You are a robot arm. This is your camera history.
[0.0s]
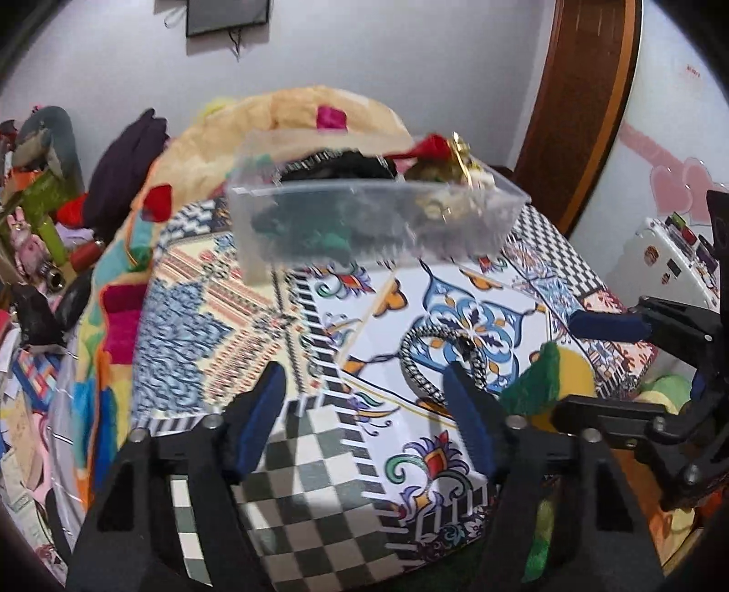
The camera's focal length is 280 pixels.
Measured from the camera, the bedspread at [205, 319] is 171 mm away.
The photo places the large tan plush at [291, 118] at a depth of 573 mm.
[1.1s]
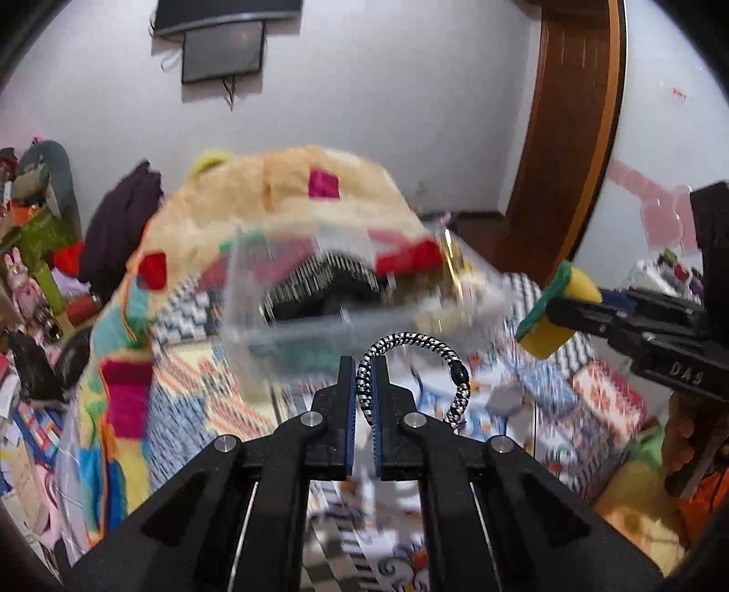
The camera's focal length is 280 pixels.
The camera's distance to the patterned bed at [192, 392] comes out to 193 mm.
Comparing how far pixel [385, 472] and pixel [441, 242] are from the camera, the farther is pixel [441, 242].
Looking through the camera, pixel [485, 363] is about 265 mm away.
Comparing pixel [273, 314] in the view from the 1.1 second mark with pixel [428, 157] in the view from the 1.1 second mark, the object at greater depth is pixel [428, 157] in the view from the 1.1 second mark.
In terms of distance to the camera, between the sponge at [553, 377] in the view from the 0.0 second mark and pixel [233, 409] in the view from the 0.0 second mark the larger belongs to the sponge at [553, 377] in the view from the 0.0 second mark.
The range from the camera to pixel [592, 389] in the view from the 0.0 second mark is 95 mm.
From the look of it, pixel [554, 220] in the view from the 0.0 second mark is 1702 mm from the camera.
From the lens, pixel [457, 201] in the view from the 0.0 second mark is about 202 mm away.
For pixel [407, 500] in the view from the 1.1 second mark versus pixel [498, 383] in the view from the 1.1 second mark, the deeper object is pixel [498, 383] in the view from the 1.1 second mark.
